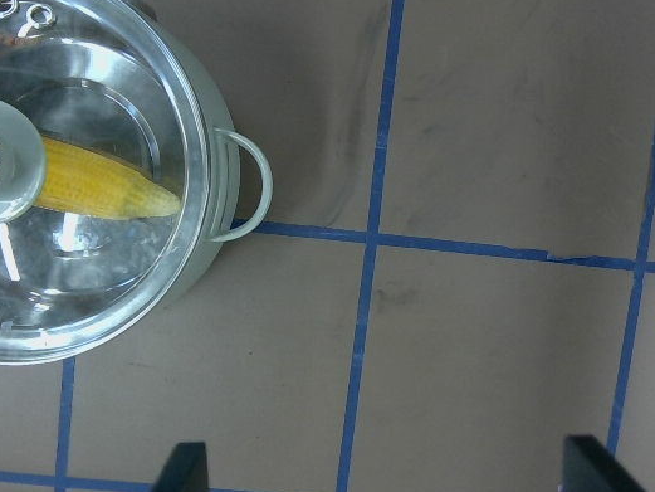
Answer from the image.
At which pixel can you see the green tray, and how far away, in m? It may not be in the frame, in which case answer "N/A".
N/A
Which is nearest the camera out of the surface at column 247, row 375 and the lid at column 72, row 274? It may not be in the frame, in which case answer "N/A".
the lid at column 72, row 274
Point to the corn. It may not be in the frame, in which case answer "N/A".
column 122, row 180
